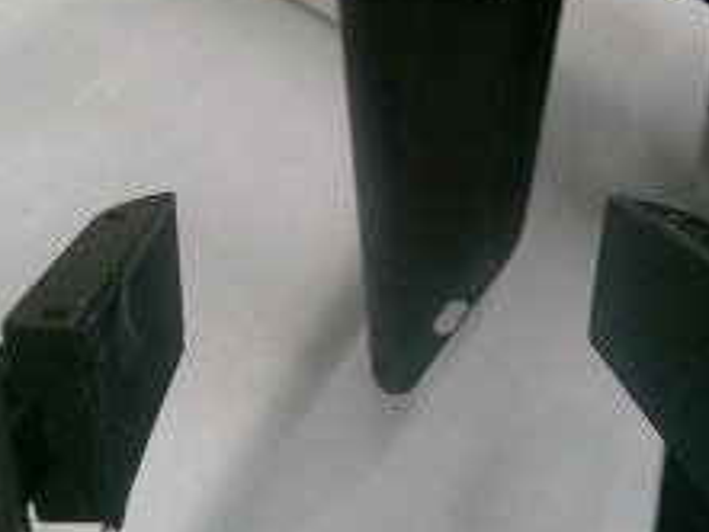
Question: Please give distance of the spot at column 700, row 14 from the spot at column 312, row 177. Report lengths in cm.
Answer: 34.0 centimeters

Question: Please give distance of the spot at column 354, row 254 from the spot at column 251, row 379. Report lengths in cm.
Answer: 6.8 centimeters

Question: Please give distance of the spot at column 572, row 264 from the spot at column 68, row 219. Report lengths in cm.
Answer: 21.2 centimeters

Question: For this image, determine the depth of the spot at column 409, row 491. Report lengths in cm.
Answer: 23.5 centimeters

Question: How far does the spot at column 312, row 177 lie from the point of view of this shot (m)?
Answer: 0.286 meters

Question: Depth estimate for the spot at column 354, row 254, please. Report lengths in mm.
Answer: 274 millimeters

